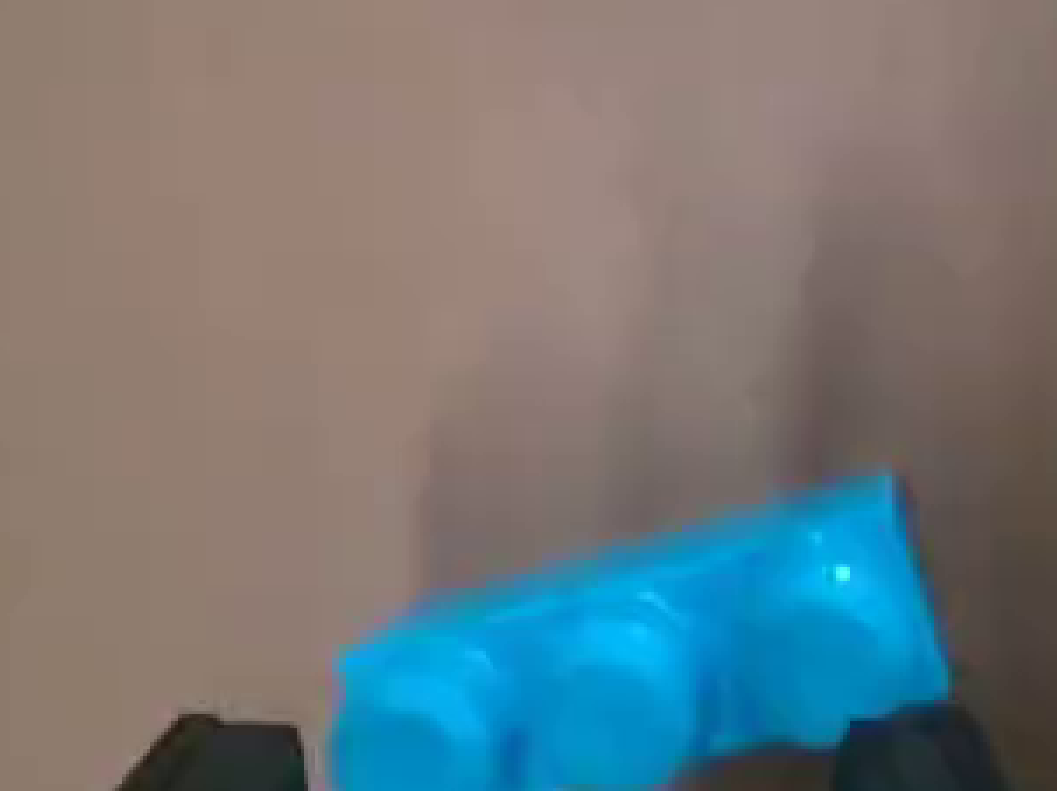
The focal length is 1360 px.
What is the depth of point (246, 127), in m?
0.263
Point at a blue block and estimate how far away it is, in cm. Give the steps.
Pixel: (638, 663)
Opposite edges: (332, 757), (924, 589)
Apparent size = √((924 − 332)² + (757 − 589)²) = 615 px
Physical size ≈ 9.2 cm
Distance from the camera = focal length × physical size ÷ apparent size = 1360 × 9.2 ÷ 615 = 20.3 cm
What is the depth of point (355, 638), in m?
0.262
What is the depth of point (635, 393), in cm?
25.1
